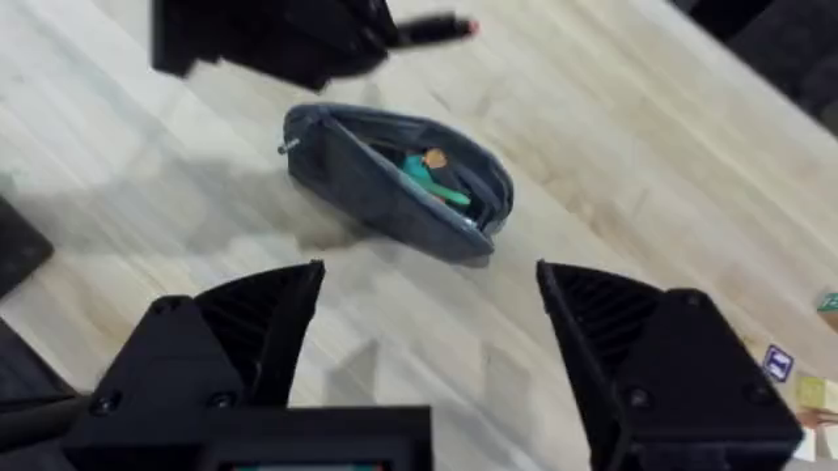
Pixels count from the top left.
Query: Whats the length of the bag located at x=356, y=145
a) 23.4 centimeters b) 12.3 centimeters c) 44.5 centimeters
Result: a
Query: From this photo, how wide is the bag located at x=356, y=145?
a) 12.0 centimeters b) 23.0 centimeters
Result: a
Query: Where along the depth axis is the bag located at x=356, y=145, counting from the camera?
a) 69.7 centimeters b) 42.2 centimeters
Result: b
